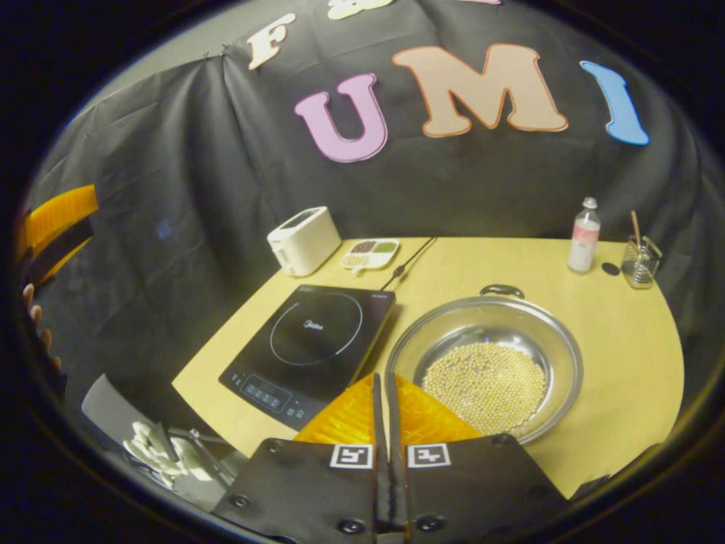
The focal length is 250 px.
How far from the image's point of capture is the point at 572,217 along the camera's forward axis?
1.463 ft

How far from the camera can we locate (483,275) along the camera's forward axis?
50.9 cm

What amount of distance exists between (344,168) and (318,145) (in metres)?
0.123

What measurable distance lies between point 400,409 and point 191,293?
93.2 centimetres

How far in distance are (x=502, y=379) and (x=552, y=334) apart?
109mm

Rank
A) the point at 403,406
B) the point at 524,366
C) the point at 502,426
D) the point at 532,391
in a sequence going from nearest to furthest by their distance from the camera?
the point at 403,406
the point at 502,426
the point at 532,391
the point at 524,366

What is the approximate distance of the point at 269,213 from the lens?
865 mm

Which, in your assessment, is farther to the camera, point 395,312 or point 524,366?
point 395,312

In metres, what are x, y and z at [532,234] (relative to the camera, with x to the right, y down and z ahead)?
(0.474, -0.124, 0.549)

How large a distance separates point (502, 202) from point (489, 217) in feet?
0.212

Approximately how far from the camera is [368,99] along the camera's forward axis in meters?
0.479

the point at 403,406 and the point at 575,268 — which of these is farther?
the point at 575,268

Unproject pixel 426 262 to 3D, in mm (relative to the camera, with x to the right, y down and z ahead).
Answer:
(168, -29, 620)

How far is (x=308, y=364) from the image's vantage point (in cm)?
35.1

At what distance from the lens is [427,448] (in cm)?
6.0

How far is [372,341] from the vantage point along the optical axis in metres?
0.371

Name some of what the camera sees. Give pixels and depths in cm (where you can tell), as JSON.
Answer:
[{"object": "loop handle", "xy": [501, 290], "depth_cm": 41.6}, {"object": "small dish", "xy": [369, 255], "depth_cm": 70.2}, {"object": "pot", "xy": [485, 363], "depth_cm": 32.1}, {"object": "table", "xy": [621, 332]}, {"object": "cooktop", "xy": [311, 340], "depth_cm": 39.7}]

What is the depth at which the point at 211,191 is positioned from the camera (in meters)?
0.722
